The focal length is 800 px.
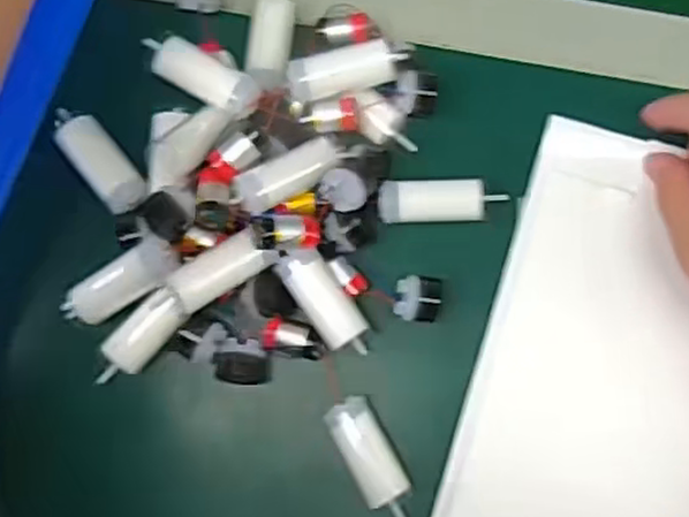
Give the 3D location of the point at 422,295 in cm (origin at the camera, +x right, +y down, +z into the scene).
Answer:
(3.7, 1.7, 37.1)

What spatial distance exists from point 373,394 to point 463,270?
0.07m

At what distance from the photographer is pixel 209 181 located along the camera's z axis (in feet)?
1.25

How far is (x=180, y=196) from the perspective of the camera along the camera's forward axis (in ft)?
1.24

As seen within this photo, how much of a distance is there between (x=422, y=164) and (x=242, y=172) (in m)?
0.09

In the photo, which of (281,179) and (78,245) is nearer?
(281,179)

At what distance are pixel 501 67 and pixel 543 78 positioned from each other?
0.02 m

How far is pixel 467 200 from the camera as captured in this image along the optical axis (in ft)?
1.25

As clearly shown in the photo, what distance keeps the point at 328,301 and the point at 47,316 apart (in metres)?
0.14

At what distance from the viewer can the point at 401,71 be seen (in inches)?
15.08

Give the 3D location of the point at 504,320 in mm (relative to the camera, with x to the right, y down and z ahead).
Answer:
(77, 30, 384)

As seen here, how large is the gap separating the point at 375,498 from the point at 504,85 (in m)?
0.21

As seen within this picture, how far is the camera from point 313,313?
1.218 feet

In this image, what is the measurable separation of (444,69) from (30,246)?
0.719 feet

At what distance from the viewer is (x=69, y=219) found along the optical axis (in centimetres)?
41.8

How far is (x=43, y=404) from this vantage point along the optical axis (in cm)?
41.0

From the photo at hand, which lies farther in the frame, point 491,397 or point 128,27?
point 128,27

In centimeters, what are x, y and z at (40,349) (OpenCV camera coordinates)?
(-14.3, 4.2, 41.1)

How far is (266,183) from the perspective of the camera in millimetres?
377

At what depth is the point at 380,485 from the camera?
369mm
